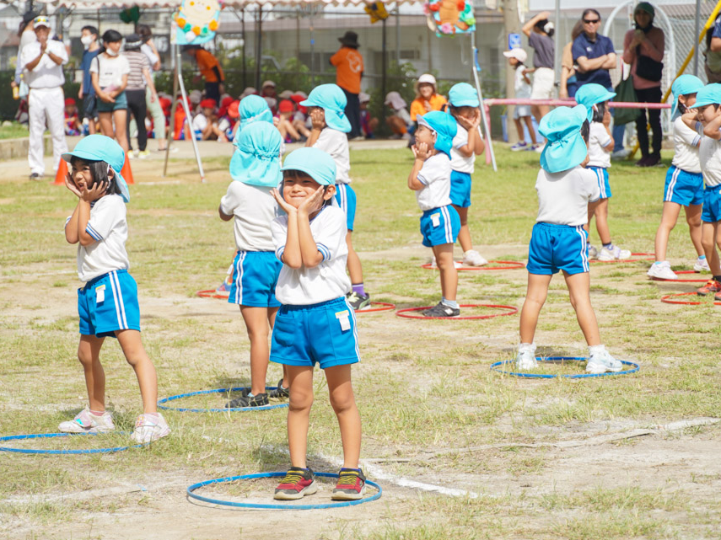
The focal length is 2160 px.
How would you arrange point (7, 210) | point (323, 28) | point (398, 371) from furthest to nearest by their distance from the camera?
1. point (323, 28)
2. point (7, 210)
3. point (398, 371)

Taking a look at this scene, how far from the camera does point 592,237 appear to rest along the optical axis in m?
25.1

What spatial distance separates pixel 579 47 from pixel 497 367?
2337 centimetres

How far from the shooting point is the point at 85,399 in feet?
40.0

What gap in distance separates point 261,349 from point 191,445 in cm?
182

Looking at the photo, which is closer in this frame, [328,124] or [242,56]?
[328,124]

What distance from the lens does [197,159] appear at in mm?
35990

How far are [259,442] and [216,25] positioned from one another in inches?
973

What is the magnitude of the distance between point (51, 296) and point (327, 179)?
388 inches

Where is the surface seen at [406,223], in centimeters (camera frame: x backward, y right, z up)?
(-2770, 59, 59)

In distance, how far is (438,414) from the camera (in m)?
11.2

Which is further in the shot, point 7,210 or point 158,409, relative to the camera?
point 7,210

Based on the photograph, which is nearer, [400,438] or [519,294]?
[400,438]

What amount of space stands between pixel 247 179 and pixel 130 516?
4.05m

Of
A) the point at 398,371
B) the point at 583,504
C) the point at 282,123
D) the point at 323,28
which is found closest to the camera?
the point at 583,504

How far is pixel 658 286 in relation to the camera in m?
18.9

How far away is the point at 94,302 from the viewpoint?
10.7 m

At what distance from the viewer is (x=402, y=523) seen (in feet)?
27.1

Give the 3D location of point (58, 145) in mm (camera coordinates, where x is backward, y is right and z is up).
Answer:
(-35490, -4954, 2048)

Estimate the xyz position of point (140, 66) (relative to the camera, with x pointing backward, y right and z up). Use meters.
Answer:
(-38.12, -3.88, 3.60)

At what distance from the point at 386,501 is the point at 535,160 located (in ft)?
106

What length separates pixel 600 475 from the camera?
929cm

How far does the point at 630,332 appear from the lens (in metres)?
15.4
